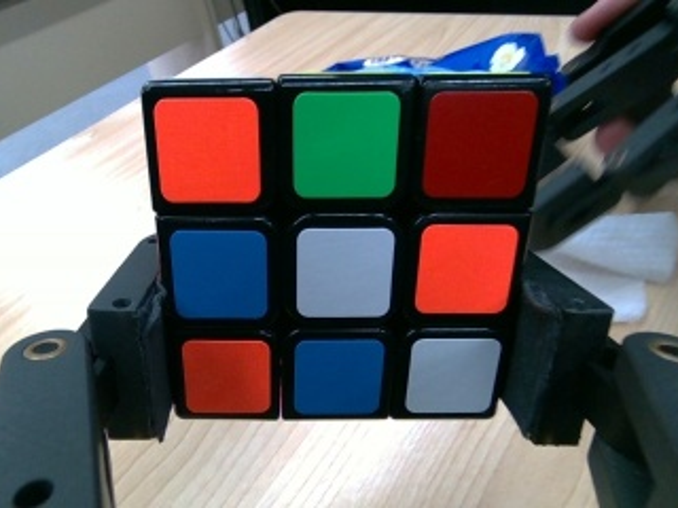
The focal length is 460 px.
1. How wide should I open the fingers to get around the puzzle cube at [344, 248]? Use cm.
6.3 cm.
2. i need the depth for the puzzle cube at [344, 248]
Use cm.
7.9 cm.
